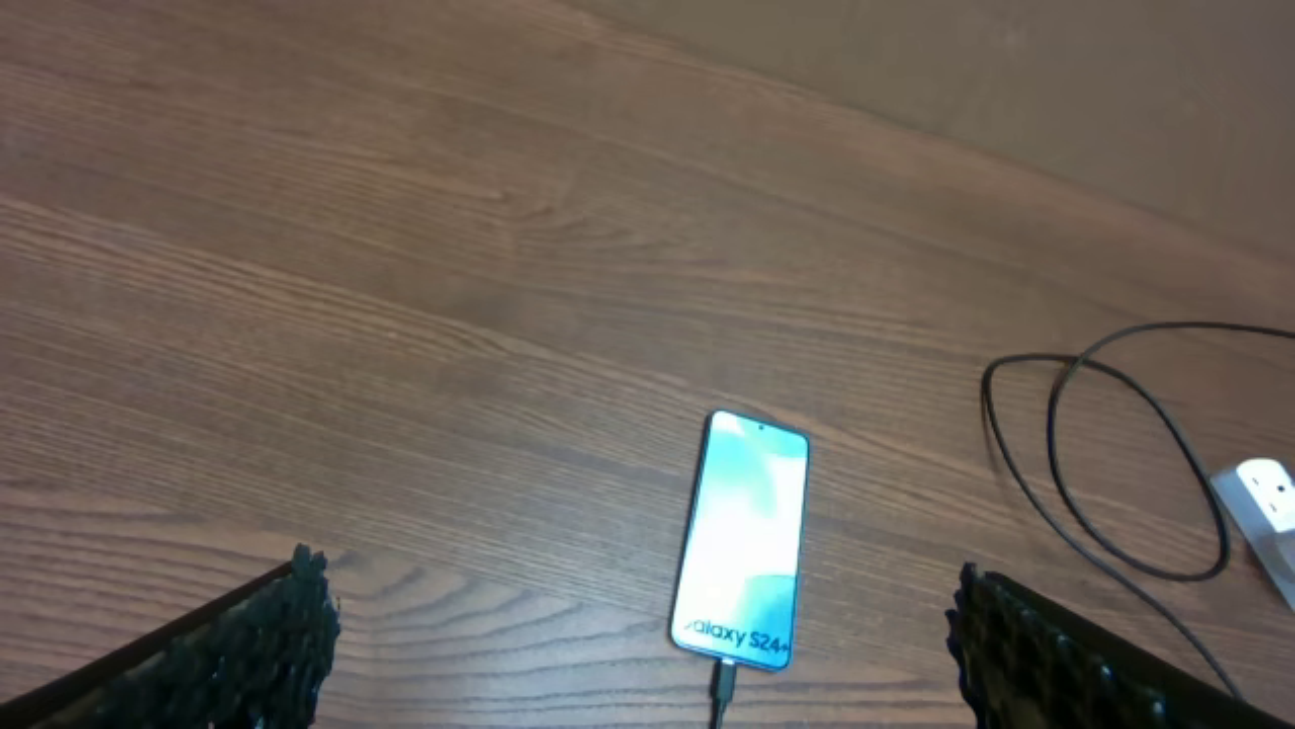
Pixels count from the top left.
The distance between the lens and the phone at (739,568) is 41 centimetres.
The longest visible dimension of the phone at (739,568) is 16 centimetres.
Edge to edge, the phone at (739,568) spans 8 centimetres.
